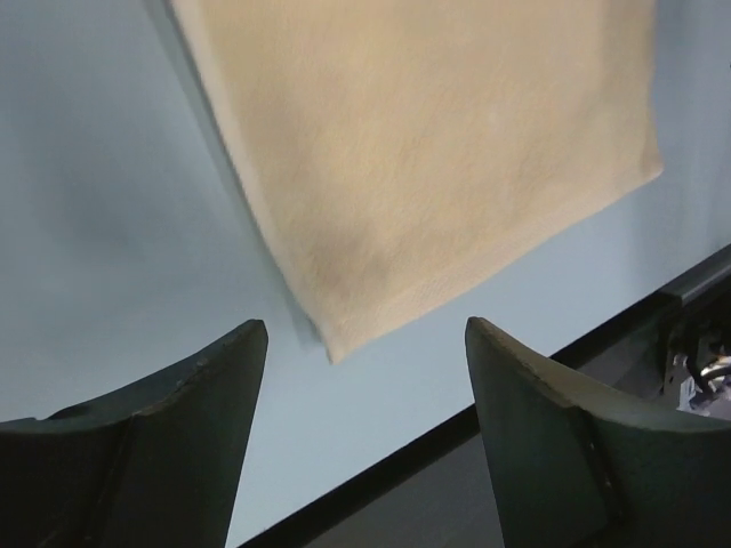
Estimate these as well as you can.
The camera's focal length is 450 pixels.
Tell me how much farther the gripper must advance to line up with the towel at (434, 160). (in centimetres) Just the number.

8.3

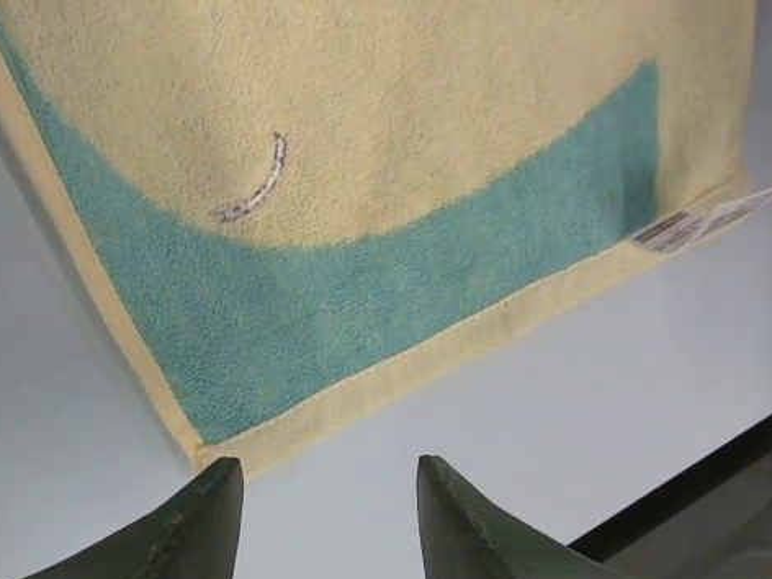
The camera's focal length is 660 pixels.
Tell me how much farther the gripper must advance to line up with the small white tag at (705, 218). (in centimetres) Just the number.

12.1

